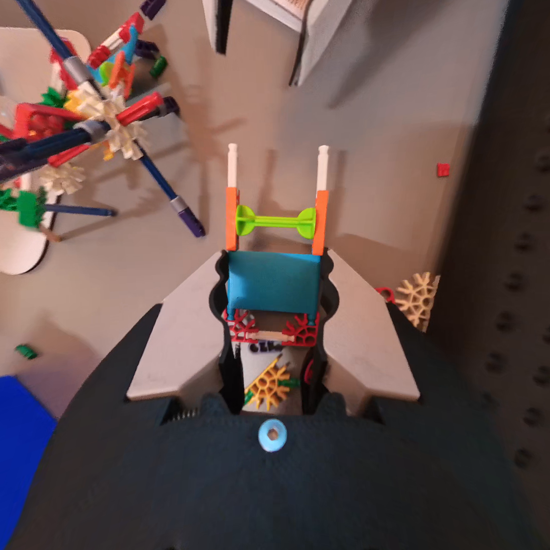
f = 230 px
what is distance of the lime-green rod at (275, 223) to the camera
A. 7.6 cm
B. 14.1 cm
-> B
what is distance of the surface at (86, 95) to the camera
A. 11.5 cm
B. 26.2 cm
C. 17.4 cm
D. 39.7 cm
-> A
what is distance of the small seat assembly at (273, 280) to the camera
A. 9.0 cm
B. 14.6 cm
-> B
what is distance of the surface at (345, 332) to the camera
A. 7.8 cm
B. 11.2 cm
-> A
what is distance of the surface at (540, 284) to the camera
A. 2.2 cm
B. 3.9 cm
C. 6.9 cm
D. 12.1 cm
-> D
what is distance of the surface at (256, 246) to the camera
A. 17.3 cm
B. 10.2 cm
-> A
